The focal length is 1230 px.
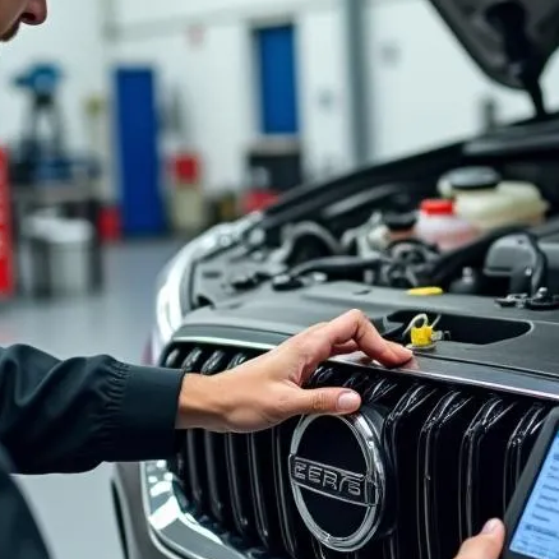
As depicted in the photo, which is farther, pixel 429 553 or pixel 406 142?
pixel 406 142

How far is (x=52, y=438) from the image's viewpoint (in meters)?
1.35

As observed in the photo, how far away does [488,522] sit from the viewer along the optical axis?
3.51 ft

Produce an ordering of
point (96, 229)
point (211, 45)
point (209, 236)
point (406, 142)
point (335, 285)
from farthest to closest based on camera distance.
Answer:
point (211, 45)
point (406, 142)
point (96, 229)
point (209, 236)
point (335, 285)

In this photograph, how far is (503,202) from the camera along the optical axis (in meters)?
1.96

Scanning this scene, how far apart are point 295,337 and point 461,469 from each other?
10.0 inches

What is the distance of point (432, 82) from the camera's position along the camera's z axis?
9.10 meters

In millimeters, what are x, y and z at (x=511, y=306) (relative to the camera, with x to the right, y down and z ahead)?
(266, 31, 1418)

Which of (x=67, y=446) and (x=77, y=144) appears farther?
(x=77, y=144)

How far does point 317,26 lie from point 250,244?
8.32 meters

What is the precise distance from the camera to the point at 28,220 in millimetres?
7782

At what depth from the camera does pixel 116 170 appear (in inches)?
464

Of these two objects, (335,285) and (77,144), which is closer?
(335,285)

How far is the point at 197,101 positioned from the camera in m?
11.6

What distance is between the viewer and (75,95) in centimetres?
1229

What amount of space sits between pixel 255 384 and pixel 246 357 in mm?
160

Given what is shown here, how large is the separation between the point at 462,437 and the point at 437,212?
731 mm

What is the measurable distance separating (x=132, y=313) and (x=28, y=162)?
134 inches

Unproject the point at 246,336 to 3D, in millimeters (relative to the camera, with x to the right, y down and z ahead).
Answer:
(-39, 68, 1501)

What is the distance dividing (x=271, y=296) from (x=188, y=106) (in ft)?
33.7

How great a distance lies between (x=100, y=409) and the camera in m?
1.35

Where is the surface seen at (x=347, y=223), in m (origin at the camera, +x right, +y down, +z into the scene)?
(0.12, -0.10, 2.19)

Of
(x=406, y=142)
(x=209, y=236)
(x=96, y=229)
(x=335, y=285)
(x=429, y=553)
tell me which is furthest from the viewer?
(x=406, y=142)
